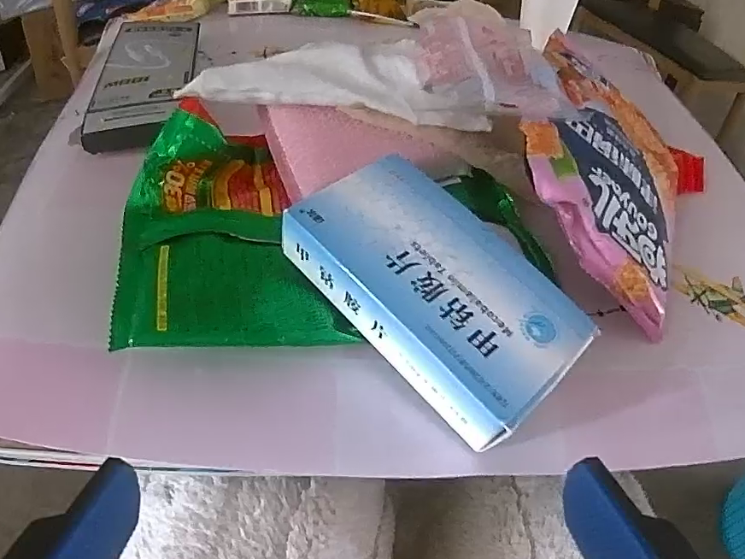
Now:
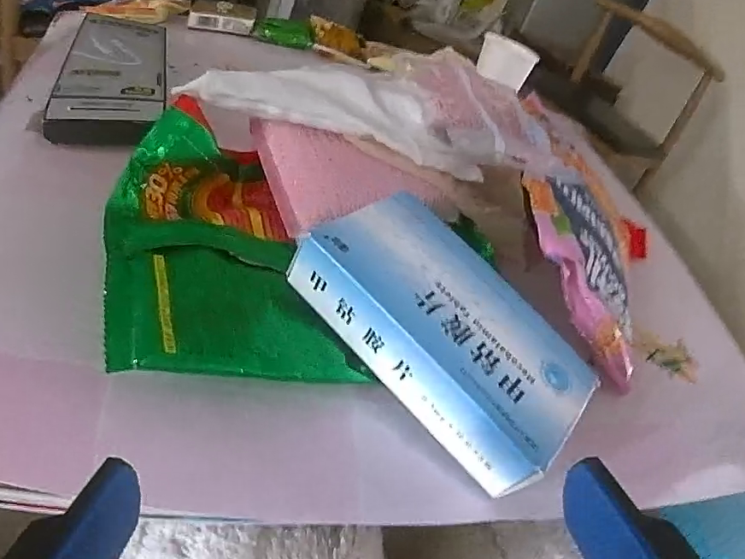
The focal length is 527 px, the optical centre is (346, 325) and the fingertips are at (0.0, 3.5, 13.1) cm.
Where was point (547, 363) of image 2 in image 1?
[530, 315]
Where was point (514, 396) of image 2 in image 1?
[485, 350]
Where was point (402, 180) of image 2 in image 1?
[395, 143]
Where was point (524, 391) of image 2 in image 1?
[497, 344]
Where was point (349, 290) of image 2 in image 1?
[324, 258]
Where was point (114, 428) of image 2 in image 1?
[130, 397]
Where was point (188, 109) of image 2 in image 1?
[191, 109]
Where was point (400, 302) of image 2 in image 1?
[369, 265]
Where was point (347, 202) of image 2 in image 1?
[337, 172]
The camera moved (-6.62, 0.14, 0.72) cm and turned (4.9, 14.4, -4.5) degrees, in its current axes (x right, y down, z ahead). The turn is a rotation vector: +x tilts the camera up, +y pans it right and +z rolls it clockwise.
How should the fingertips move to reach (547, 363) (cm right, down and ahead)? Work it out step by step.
In image 1: (530, 315)
Lens distortion: small
Corrected for the turn = (530, 315) rotated by (-4.9, -14.4, 4.5) degrees = (390, 368)
Disparity in x = 390 - 547 = -157 px
Pixels from centre = 390 - 346 = 44 px
Depth = (focal length × move right - pixels from centre × move ahead) / disparity = (527 × (-6.62) - 44 × 0.72) / (-157) = (-3488.74 - 31.68) / (-157) = -3520.42 / (-157) = 22.4 cm
Right of the camera ≈ 9.0 cm
Down from the camera ≈ 1.7 cm
Offset = (right, down, depth) - fingertips = (9.0, 1.7, 22.4) - (0.0, 3.5, 13.1) = (9.0, -1.8, 9.3) cm
Would closing now pinch that exact spot? no
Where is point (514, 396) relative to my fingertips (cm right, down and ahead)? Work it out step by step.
In image 1: (485, 350)
Lens distortion: small
Corrected for the turn = (485, 350) rotated by (-4.9, -14.4, 4.5) degrees = (346, 400)
Disparity in x = 346 - 514 = -168 px
Pixels from centre = 346 - 346 = 0 px
Depth = (focal length × move right - pixels from centre × move ahead) / disparity = (527 × (-6.62) - 0 × 0.72) / (-168) = (-3488.74 - 0) / (-168) = -3488.74 / (-168) = 20.8 cm
Right of the camera ≈ 6.9 cm
Down from the camera ≈ 2.9 cm
Offset = (right, down, depth) - fingertips = (6.9, 2.9, 20.8) - (0.0, 3.5, 13.1) = (6.9, -0.6, 7.7) cm
Would closing now pinch that exact spot? no
